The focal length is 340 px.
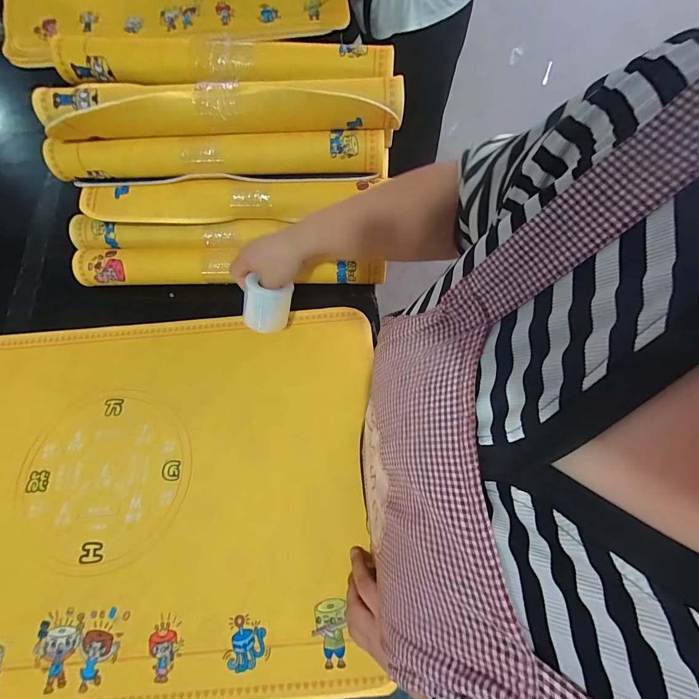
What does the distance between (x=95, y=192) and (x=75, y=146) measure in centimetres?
6.2

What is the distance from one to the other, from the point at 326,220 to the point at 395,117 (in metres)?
0.203

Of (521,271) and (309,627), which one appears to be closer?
(521,271)

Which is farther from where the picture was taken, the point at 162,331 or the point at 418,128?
the point at 418,128

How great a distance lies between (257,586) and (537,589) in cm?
39.3

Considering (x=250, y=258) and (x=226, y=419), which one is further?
(x=226, y=419)

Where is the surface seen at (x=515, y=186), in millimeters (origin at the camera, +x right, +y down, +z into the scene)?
(122, -120, 252)

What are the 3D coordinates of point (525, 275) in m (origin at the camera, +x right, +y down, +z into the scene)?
(0.101, -0.042, 0.197)

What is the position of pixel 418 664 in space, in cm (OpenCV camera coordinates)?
(4.1, 18.9, 20.7)

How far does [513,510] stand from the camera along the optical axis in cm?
17.8

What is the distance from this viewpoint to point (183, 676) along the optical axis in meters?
0.411

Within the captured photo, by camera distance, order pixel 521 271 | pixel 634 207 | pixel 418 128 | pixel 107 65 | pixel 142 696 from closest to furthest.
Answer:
pixel 634 207 → pixel 521 271 → pixel 142 696 → pixel 107 65 → pixel 418 128

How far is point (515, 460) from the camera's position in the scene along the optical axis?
7.21 inches

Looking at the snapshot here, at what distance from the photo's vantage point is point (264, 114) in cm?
48.4

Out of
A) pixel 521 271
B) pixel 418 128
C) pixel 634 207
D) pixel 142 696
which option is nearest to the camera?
pixel 634 207

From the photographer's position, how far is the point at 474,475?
0.637 ft

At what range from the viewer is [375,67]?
0.495 m

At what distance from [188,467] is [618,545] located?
0.499 metres

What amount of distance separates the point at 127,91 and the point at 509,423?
0.643 m

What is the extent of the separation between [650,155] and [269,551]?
1.742 feet

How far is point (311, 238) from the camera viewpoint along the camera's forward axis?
1.362 ft

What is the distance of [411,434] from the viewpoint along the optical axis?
24.1 centimetres

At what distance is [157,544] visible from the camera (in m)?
0.457
